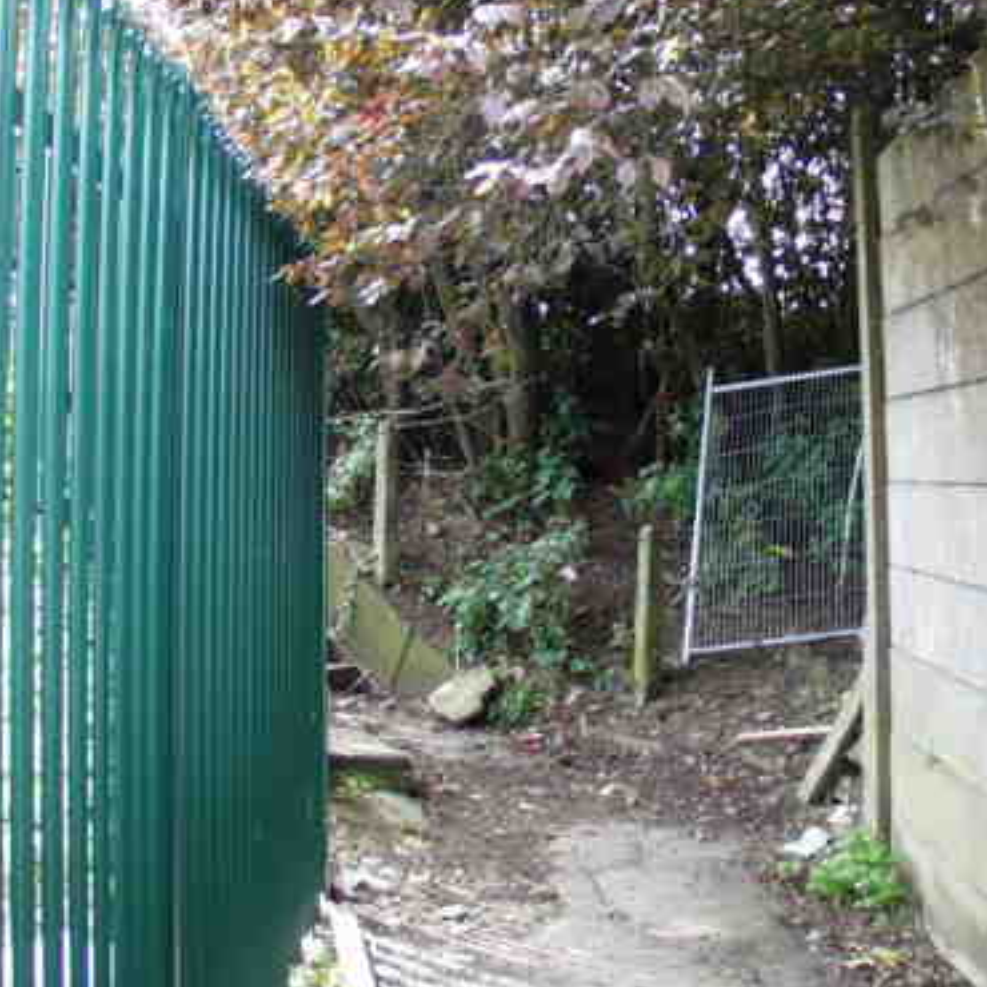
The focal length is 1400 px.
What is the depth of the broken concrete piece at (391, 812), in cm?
687.9
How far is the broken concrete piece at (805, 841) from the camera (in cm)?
621.1
